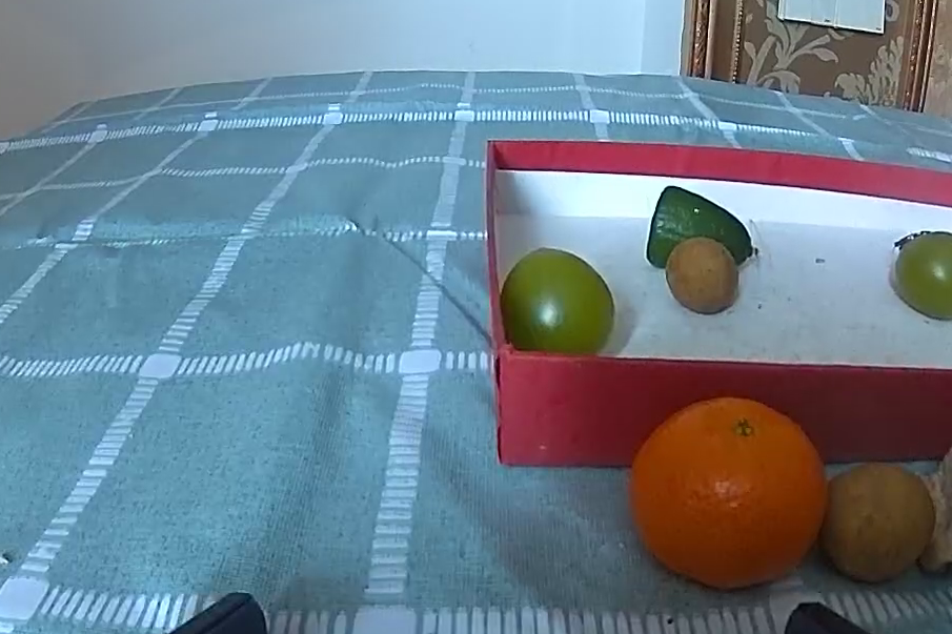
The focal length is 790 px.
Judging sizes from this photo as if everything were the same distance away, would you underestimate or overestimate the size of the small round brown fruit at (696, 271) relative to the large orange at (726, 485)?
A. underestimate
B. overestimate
A. underestimate
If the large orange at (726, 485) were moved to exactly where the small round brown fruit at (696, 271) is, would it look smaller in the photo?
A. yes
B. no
A. yes
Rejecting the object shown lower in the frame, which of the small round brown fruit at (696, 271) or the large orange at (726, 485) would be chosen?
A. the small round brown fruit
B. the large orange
A. the small round brown fruit
